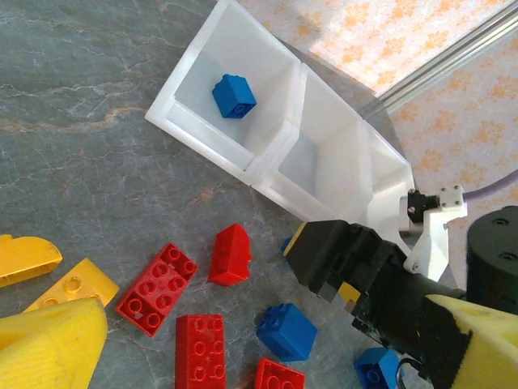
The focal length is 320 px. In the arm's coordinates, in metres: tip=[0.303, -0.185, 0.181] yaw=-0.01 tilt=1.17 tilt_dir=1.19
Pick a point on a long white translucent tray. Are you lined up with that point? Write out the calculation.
Long white translucent tray: at (206, 134)
Going straight down, the gripper lands at: (90, 359)
Gap right in the picture ≈ 0.040 m
Gap up in the picture ≈ 0.187 m
Picture right, in the arm's axes = (cos(yaw), sin(yaw)) = (cos(-0.01), sin(-0.01)) = (1.000, -0.010)
Picture up, in the arm's axes = (-sin(yaw), cos(yaw)) = (0.010, 1.000)
Move = gap right * picture right + gap up * picture up = 0.040 * (1.000, -0.010) + 0.187 * (0.010, 1.000) = (0.042, 0.187) m
Goal = tip + move = (0.303, -0.185) + (0.042, 0.187) = (0.345, 0.002) m
Length of the move = sqrt(0.042^2 + 0.187^2) = 0.192 m
Lined up (within 0.02 m)? 0.192 >= 0.02, so no
